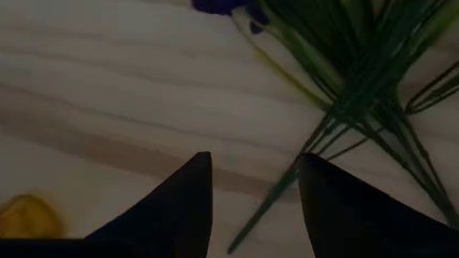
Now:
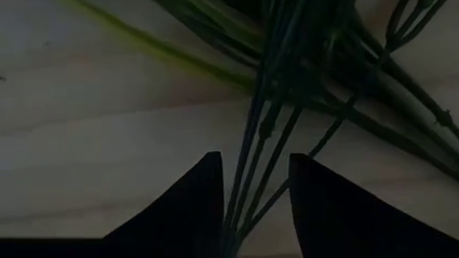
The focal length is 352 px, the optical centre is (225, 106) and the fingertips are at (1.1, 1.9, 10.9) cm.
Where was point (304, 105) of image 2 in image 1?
[352, 126]
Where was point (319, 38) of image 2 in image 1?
[372, 98]
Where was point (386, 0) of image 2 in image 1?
[415, 86]
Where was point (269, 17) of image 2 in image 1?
[349, 78]
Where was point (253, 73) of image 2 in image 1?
[329, 102]
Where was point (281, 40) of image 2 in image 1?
[350, 95]
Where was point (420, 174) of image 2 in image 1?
[404, 177]
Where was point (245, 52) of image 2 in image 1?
[329, 92]
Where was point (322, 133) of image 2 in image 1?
[356, 141]
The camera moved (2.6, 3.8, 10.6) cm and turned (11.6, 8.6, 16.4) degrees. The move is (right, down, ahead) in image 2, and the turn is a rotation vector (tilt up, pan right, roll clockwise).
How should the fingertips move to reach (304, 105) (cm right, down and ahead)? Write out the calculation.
Same point in image 1: (352, 126)
Lens distortion: small
With the camera's turn undone = (352, 126) rotated by (-11.6, -8.6, -16.4) degrees = (308, 167)
Parallax in y = 167 - 105 = 62 px
Pixels from centre = 167 - 106 = 61 px
Depth = (focal length * move down - pixels from centre * move ahead) / parallax = (352 * 3.8 - 61 * 10.6) / 62 = (1337.6 - 646.6) / 62 = 691 / 62 = 11.1 cm
Right of the camera = (x - centre x) * depth / focal length = (304 - 225) * 11.1 / 352 = 2.5 cm
Down from the camera = (y - centre y) * depth / focal length = (105 - 106) * 11.1 / 352 = 0.0 cm
From the fingertips = (right, down, depth) - fingertips = (2.5, 0.0, 11.1) - (1.1, 1.9, 10.9) = (1.4, -1.9, 0.2) cm
Between the fingers? maybe
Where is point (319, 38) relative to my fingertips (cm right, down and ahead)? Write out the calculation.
Same point in image 1: (372, 98)
Lens distortion: small
With the camera's turn undone = (372, 98) rotated by (-11.6, -8.6, -16.4) degrees = (316, 135)
Parallax in y = 135 - 38 = 97 px
Pixels from centre = 135 - 106 = 29 px
Depth = (focal length * move down - pixels from centre * move ahead) / parallax = (352 * 3.8 - 29 * 10.6) / 97 = (1337.6 - 307.4) / 97 = 1030.2 / 97 = 10.6 cm
Right of the camera = (x - centre x) * depth / focal length = (319 - 225) * 10.6 / 352 = 2.8 cm
Down from the camera = (y - centre y) * depth / focal length = (38 - 106) * 10.6 / 352 = -2.0 cm
From the fingertips = (right, down, depth) - fingertips = (2.8, -2.0, 10.6) - (1.1, 1.9, 10.9) = (1.7, -3.9, -0.3) cm
Between the fingers? no
